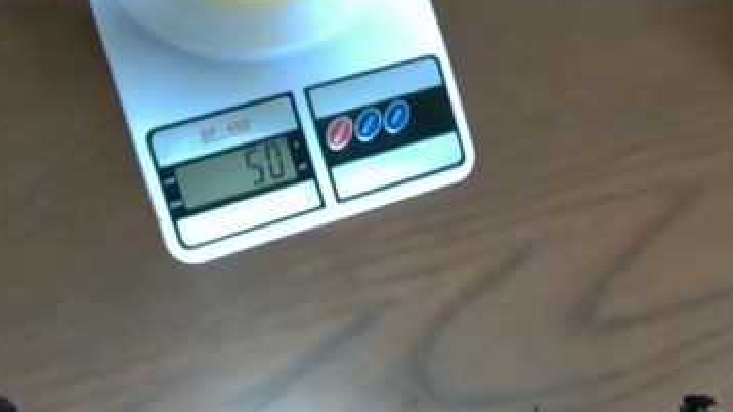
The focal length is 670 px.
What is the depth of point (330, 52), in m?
0.310
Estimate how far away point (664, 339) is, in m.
0.356
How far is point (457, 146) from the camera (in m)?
0.325
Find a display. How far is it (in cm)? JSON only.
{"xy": [244, 171], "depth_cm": 30.1}
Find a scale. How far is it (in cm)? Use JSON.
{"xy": [291, 140], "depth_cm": 30.6}
